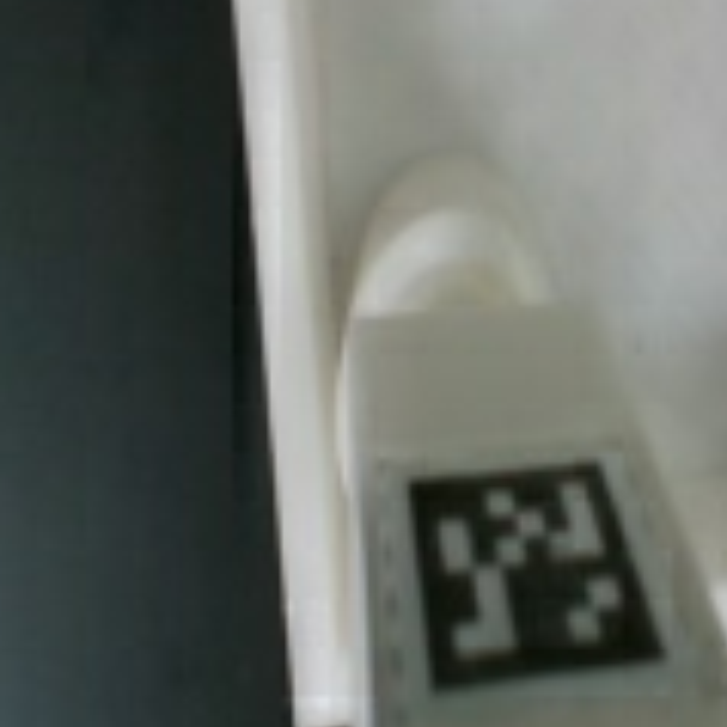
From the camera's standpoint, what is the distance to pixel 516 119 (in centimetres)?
15.4

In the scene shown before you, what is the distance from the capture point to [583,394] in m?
0.093

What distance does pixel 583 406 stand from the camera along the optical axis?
9.2 centimetres

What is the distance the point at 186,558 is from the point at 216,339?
2.3cm

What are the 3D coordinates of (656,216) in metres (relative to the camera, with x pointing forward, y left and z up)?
(0.155, -0.048, 0.014)

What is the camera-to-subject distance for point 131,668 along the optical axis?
0.176 metres

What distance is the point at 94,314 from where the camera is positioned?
16.5 centimetres

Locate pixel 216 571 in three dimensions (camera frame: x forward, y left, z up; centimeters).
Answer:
(17.2, 2.5, -2.0)

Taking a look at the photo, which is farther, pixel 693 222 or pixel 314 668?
pixel 693 222

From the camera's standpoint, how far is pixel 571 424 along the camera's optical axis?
0.090 m

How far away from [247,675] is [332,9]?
68 mm

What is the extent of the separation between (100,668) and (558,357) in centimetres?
10.7

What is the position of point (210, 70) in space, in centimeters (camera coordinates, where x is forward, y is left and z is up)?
(15.7, 2.4, 2.6)

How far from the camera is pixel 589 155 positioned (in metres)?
0.154

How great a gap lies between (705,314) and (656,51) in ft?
0.087

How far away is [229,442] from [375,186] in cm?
3.6

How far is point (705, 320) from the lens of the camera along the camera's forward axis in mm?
157

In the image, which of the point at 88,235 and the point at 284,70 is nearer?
the point at 284,70

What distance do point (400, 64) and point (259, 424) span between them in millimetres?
42

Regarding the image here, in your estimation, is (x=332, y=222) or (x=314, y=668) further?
(x=332, y=222)

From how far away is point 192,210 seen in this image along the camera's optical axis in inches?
6.36
